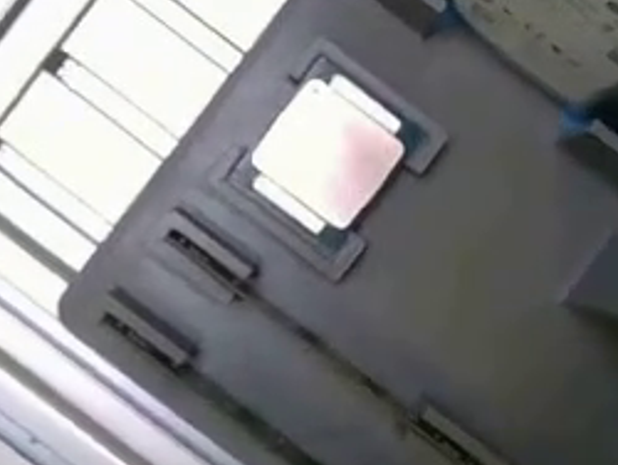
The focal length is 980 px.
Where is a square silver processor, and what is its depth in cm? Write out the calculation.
Position in the image: (327, 152)
Edges: (287, 208), (371, 98)
Span in the image = sqrt((371 - 287)^2 + (208 - 98)^2) = 138 px
Physical span ≈ 4.8 cm
Depth = focal length * physical span / span in the image = 980 * 4.8 / 138 = 34.1 cm
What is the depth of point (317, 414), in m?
0.35
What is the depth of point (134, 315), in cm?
32.9
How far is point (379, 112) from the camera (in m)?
0.34
